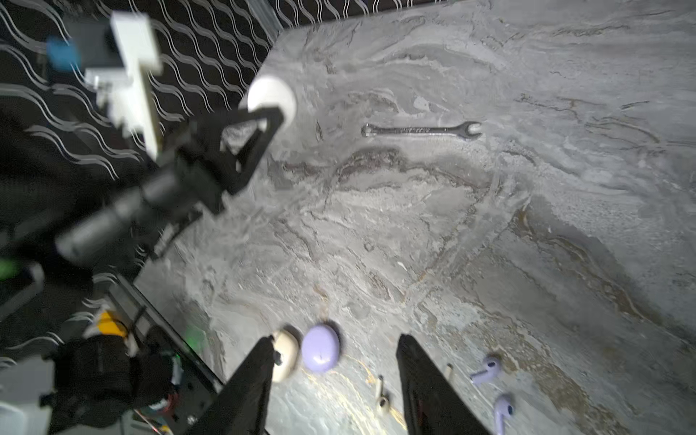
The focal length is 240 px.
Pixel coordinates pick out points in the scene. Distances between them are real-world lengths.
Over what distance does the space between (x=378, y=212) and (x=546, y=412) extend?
9.69 inches

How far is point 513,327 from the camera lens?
24.2 cm

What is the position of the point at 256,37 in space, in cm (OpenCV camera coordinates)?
(-22.9, -47.2, 70.4)

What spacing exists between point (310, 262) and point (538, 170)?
0.31m

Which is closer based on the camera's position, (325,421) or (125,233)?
(125,233)

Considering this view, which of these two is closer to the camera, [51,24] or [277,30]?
[51,24]

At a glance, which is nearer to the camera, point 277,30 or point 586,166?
point 586,166

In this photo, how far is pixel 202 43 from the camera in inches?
23.27

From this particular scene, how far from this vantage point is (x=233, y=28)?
0.65 meters

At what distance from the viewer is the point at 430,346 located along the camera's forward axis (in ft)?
0.87

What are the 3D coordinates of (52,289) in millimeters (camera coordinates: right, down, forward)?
(-213, 56, 183)

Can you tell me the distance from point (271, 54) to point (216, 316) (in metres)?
0.62

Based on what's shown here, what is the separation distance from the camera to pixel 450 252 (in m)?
0.29

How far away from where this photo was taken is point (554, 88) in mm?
314

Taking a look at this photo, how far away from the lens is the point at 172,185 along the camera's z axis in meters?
0.19

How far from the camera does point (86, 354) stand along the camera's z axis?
28.7 centimetres

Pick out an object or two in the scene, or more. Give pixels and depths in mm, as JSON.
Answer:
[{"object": "earbuds", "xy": [488, 368], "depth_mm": 233}]

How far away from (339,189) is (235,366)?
290mm
